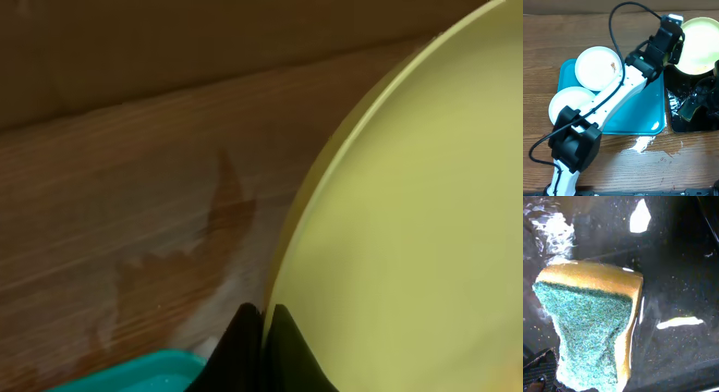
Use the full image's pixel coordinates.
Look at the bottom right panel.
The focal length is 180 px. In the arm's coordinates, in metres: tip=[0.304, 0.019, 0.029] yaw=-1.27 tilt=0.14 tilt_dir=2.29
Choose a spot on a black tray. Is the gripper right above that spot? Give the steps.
Black tray: pixel (696, 261)
Going straight down, the gripper lands at: (647, 318)
Error right in the image ≈ 0.028 m
Error up in the image ≈ 0.044 m
Image right, in the arm's axes = (cos(yaw), sin(yaw)) = (cos(-1.27), sin(-1.27)) = (0.296, -0.955)
Image up, in the arm's axes = (-sin(yaw), cos(yaw)) = (0.955, 0.296)
Move = error right × image right + error up × image up = 0.028 × (0.296, -0.955) + 0.044 × (0.955, 0.296) = (0.050, -0.014) m
Target = tip + move = (0.304, 0.019) + (0.050, -0.014) = (0.354, 0.005) m
Distance to move = √(0.050² + (-0.014)²) = 0.052 m
Lined up (within 0.02 m)? 0.052 ≥ 0.02, so no
